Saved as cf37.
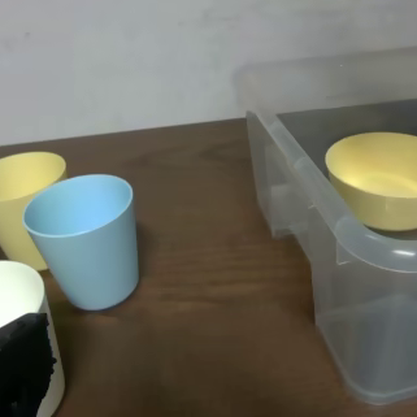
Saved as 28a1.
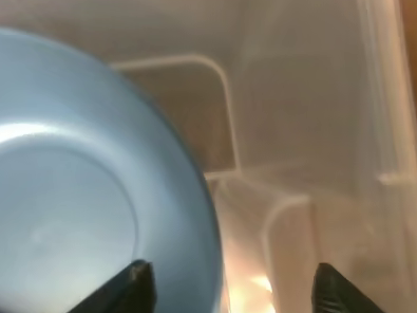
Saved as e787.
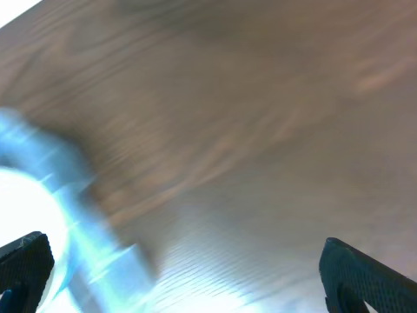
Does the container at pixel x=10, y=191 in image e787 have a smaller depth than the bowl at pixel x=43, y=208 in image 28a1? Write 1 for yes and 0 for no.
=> 0
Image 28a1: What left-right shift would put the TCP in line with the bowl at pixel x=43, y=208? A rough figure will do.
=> Left by 10 centimetres
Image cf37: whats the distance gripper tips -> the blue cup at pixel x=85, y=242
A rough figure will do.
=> 21 centimetres
